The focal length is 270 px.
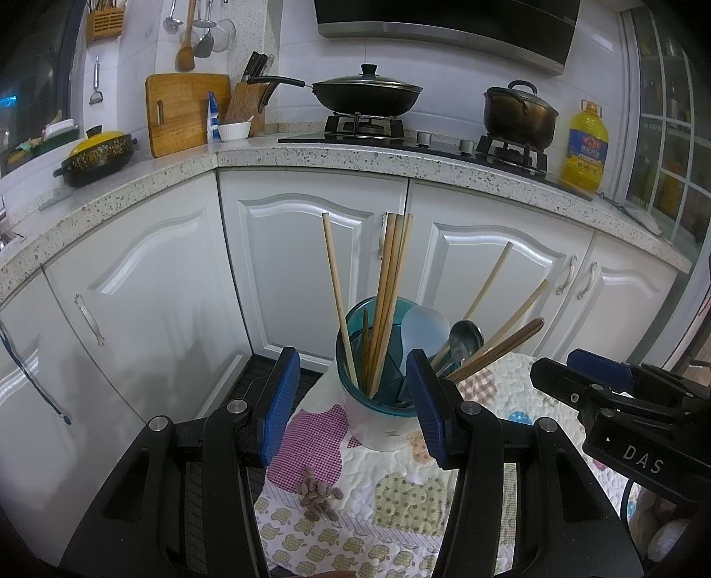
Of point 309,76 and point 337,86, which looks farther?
point 309,76

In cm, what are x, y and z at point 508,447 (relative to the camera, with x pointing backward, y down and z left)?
(-6.3, 4.7, -4.7)

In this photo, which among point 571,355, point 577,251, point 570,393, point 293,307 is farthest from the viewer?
point 293,307

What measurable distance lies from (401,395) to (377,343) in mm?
60

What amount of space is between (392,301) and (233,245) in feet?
1.82

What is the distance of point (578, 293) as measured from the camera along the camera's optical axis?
505 millimetres

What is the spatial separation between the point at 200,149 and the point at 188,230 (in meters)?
0.29

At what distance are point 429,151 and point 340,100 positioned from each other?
307 mm

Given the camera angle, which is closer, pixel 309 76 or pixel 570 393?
pixel 570 393

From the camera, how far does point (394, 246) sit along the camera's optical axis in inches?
10.46

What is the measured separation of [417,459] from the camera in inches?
10.44

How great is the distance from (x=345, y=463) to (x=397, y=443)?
0.06m

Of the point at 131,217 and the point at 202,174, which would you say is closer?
the point at 131,217

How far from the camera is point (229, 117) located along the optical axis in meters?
0.76

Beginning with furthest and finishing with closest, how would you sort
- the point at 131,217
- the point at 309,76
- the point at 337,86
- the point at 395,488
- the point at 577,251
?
the point at 309,76
the point at 337,86
the point at 577,251
the point at 131,217
the point at 395,488

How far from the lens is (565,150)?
27.46 inches

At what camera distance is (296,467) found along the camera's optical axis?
253mm

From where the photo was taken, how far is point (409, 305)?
0.28 metres

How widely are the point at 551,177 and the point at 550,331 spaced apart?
0.47 m

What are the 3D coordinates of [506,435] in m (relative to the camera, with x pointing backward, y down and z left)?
(-0.067, 0.045, -0.048)

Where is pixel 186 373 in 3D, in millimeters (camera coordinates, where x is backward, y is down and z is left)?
(-586, 211, 424)

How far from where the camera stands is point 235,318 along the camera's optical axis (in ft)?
2.61

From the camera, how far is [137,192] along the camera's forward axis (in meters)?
0.34
